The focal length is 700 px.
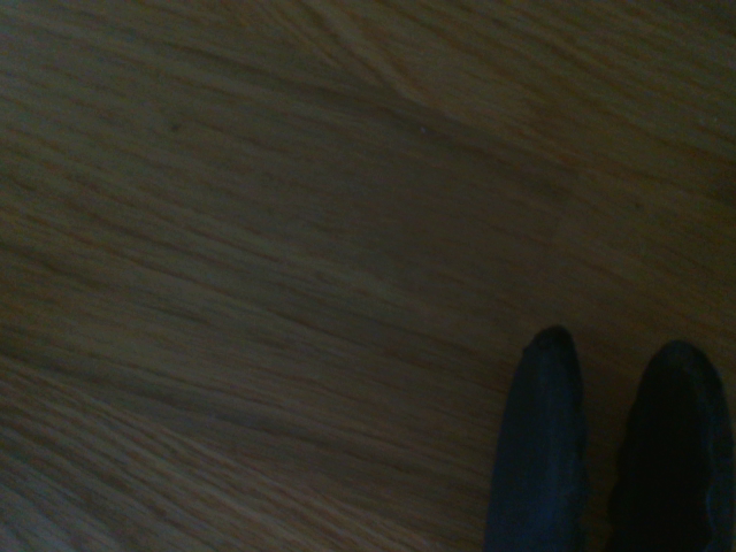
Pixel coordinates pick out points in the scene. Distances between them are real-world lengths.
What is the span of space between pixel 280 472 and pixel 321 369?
2.8 centimetres

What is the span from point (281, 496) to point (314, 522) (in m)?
0.011

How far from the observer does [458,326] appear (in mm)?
184

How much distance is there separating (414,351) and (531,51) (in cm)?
8.9

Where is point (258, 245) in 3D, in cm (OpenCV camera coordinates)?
(-3.0, -0.6, 18.6)

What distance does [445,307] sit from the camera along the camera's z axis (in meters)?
0.185

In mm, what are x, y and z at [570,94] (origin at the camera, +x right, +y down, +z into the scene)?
(55, -48, 192)

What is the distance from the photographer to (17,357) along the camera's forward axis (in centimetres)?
18.0

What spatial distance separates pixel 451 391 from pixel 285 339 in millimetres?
45

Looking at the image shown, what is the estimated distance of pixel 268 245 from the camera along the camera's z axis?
7.31 inches

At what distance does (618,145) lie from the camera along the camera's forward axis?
19.0 cm

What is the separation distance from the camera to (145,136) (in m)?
0.188

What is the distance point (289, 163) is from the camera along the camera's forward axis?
188 mm

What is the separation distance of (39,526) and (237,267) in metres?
0.081

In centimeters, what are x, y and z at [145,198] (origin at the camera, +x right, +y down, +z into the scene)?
(-5.9, -1.9, 18.6)

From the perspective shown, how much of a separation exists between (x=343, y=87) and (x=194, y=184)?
48mm

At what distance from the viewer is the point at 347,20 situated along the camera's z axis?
7.67 inches

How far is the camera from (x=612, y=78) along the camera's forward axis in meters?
0.193
